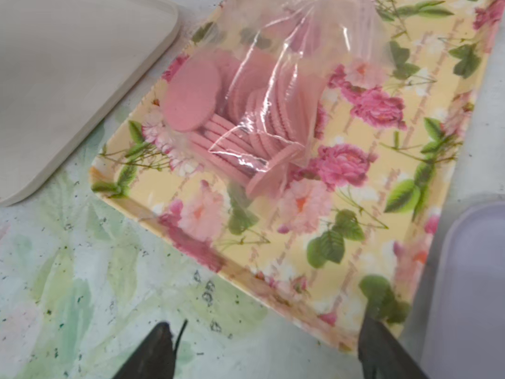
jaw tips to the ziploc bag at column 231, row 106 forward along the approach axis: 4.5 inches
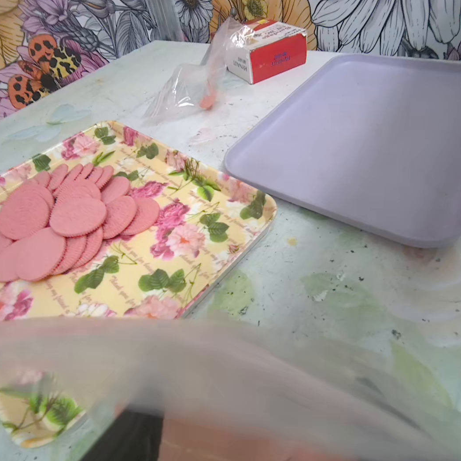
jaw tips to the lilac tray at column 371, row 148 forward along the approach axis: 9.6 inches
